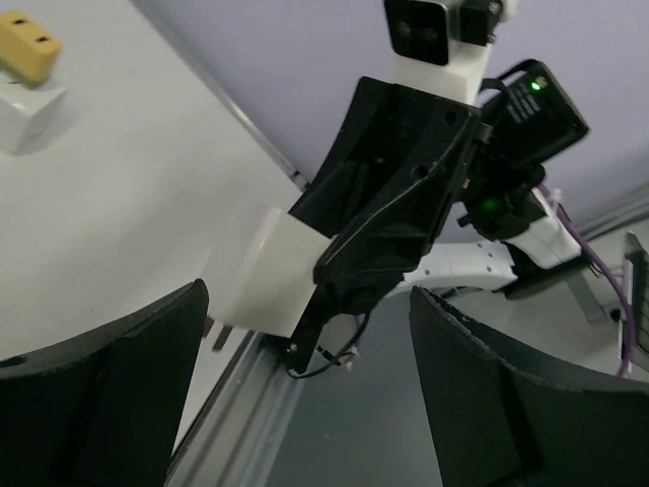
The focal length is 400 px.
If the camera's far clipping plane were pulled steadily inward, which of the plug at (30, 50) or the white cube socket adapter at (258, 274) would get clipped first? The plug
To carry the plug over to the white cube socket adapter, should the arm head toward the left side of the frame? No
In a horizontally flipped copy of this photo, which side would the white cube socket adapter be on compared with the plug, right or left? Left
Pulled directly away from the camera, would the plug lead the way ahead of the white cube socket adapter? Yes
